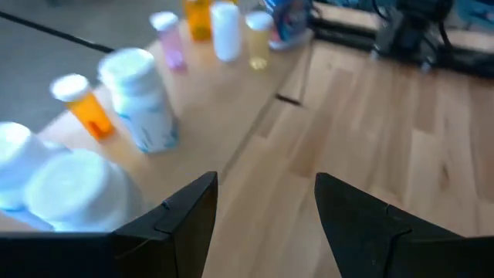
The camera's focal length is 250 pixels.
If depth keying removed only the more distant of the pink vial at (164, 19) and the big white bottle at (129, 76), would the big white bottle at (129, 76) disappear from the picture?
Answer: no
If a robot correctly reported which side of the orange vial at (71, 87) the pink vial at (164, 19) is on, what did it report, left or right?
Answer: right
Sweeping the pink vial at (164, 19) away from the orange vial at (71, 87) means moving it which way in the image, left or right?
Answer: right
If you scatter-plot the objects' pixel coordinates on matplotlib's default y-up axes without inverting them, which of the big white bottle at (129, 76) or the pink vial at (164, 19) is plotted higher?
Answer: the big white bottle
